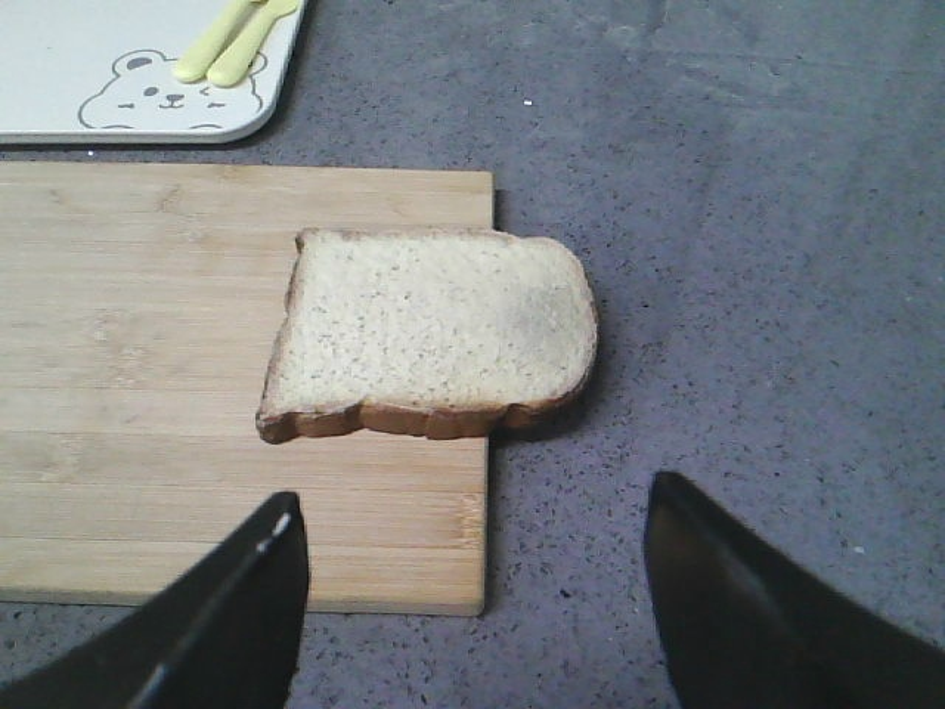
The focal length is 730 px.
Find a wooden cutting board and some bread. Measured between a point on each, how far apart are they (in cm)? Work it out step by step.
Wooden cutting board: at (177, 371), depth ≈ 32.1 cm
Bread: at (427, 331), depth ≈ 31.1 cm
Offset in the image plane ≈ 11.1 cm
Depth offset = 32.1 − 31.1 = 1.0 cm
Distance = √(offset in the image plane² + depth offset²) = √(11.1² + 1.0²) = 11.1 cm
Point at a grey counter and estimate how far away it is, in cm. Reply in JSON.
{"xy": [739, 220], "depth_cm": 40.0}
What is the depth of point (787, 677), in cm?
6.8
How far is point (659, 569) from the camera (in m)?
0.108
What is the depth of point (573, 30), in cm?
53.0
